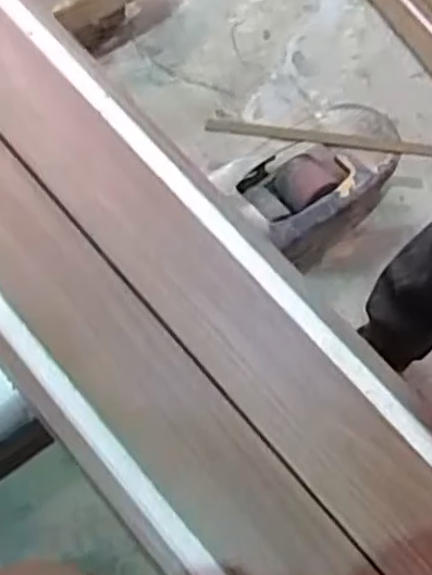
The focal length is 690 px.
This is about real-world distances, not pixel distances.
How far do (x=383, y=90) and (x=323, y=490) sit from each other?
87.4 centimetres

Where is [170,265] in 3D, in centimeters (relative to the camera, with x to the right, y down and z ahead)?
(-4.1, -1.8, 62.4)

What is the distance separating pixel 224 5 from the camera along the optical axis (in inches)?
52.48

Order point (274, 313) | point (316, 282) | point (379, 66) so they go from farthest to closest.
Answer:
point (379, 66)
point (316, 282)
point (274, 313)

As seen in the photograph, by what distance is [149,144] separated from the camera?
703 mm

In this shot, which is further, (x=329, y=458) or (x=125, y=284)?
(x=125, y=284)

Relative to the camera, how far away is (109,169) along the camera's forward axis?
2.187ft

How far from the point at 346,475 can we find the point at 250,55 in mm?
923

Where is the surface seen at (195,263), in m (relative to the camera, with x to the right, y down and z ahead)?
(-0.019, -0.020, 0.625)

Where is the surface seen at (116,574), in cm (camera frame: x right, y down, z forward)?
(-12.0, 34.9, 80.0)

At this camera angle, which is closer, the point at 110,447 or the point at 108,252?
the point at 110,447

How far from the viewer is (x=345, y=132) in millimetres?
1060

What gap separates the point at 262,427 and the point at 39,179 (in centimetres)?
30.7

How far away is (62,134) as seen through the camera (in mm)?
689

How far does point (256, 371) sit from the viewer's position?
1.929 feet

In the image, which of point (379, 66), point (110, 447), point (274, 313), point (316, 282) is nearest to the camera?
point (110, 447)

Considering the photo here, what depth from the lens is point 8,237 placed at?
620mm

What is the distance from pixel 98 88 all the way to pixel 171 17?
64.5cm

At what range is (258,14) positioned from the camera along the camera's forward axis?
132.7 cm

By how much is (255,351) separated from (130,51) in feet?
2.751

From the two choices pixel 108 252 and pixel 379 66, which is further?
pixel 379 66

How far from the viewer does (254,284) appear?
0.620m

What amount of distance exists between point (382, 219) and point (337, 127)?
0.154 m
